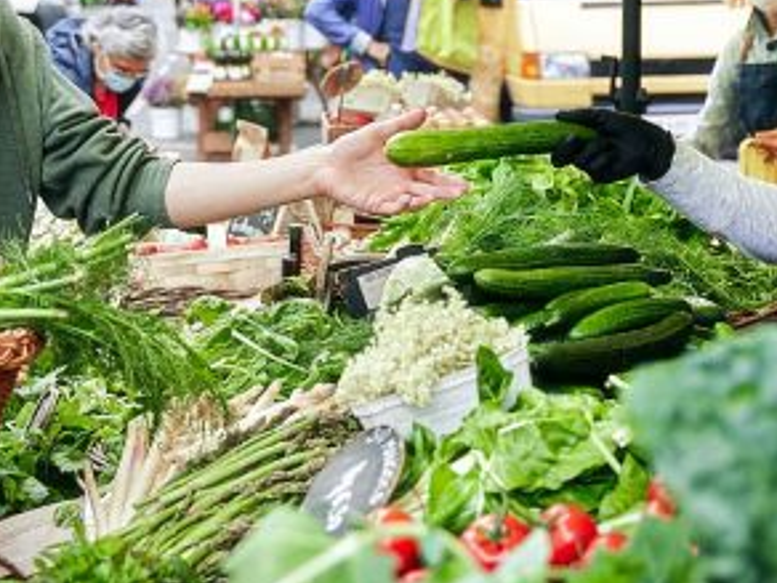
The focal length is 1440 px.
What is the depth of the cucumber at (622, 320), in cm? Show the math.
Opposite edges: (568, 333), (688, 303)
Physical span ≈ 28.2 cm
Span in pixels = √((688 − 568)² + (333 − 303)²) = 124 px
Depth = focal length × physical span / span in pixels = 1440 × 28.2 / 124 = 327.5 cm
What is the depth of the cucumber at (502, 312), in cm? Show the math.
Opposite edges: (473, 302), (538, 310)
Physical span ≈ 15.3 cm
Span in pixels = √((538 − 473)² + (310 − 302)²) = 65 px
Depth = focal length × physical span / span in pixels = 1440 × 15.3 / 65 = 339.0 cm
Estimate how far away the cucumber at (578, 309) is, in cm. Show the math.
Opposite edges: (528, 333), (646, 282)
Physical span ≈ 29.3 cm
Span in pixels = √((646 − 528)² + (333 − 282)²) = 129 px
Depth = focal length × physical span / span in pixels = 1440 × 29.3 / 129 = 327.1 cm
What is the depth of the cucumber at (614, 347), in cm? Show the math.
Opposite edges: (531, 367), (693, 330)
Physical span ≈ 36.3 cm
Span in pixels = √((693 − 531)² + (367 − 330)²) = 166 px
Depth = focal length × physical span / span in pixels = 1440 × 36.3 / 166 = 314.9 cm
